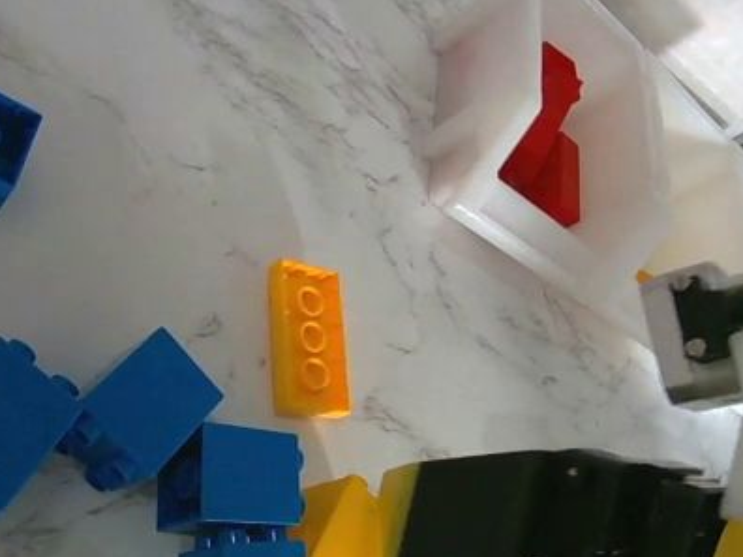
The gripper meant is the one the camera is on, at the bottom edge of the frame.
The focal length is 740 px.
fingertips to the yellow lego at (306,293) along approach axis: 21.1 centimeters
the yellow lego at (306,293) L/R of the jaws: left
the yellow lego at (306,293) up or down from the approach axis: down
